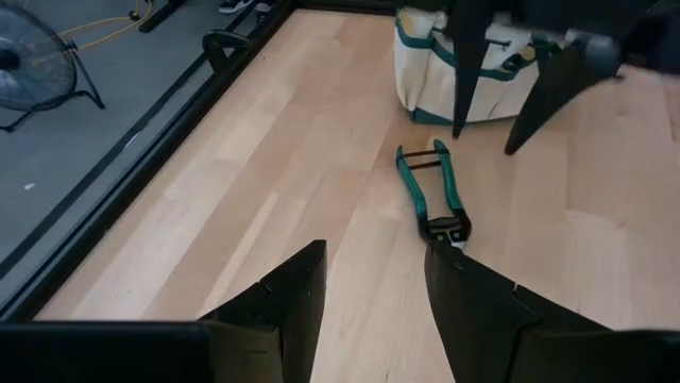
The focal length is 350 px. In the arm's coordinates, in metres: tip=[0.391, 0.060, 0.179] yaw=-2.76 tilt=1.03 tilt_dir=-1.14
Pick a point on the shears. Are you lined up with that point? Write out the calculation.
Shears: pixel (453, 190)
Going straight down, the gripper lands at: (379, 378)
Error right in the picture: about 0.080 m
Error up in the picture: about 0.157 m
Picture right, in the arm's axes = (cos(yaw), sin(yaw)) = (cos(-2.76), sin(-2.76)) = (-0.928, -0.372)
Picture up, in the arm's axes = (-sin(yaw), cos(yaw)) = (0.372, -0.928)
Move = error right * picture right + error up * picture up = 0.080 * (-0.928, -0.372) + 0.157 * (0.372, -0.928) = (-0.016, -0.175) m
Target = tip + move = (0.391, 0.060) + (-0.016, -0.175) = (0.375, -0.115) m
Distance to move = sqrt((-0.016)^2 + (-0.175)^2) = 0.176 m
Lined up (within 0.02 m)? 0.176 >= 0.02, so no
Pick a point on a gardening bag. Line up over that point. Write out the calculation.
Gardening bag: pixel (427, 80)
Going straight down, the gripper lands at: (379, 378)
Error right in the picture: about 0.065 m
Error up in the picture: about 0.254 m
Picture right, in the arm's axes = (cos(yaw), sin(yaw)) = (cos(-2.76), sin(-2.76)) = (-0.928, -0.372)
Picture up, in the arm's axes = (-sin(yaw), cos(yaw)) = (0.372, -0.928)
Move = error right * picture right + error up * picture up = 0.065 * (-0.928, -0.372) + 0.254 * (0.372, -0.928) = (0.034, -0.260) m
Target = tip + move = (0.391, 0.060) + (0.034, -0.260) = (0.425, -0.200) m
Distance to move = sqrt(0.034^2 + (-0.260)^2) = 0.262 m
Lined up to begin with (within 0.02 m)? 0.262 >= 0.02, so no
